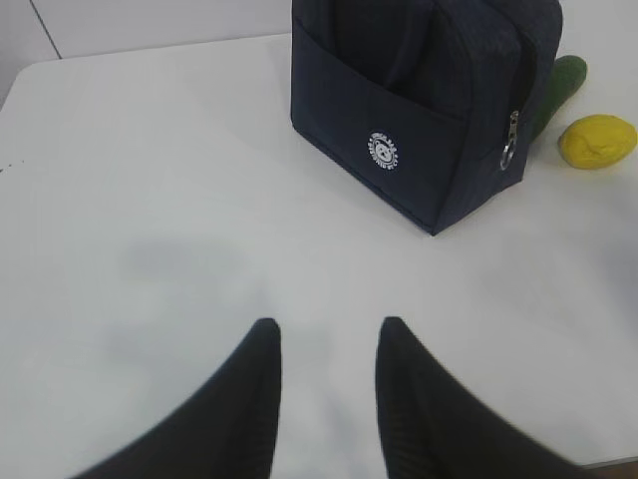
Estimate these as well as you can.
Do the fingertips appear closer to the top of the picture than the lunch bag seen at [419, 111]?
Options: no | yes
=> no
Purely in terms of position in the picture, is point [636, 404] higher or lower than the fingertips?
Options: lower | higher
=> lower
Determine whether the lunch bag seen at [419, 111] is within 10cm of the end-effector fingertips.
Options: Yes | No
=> No
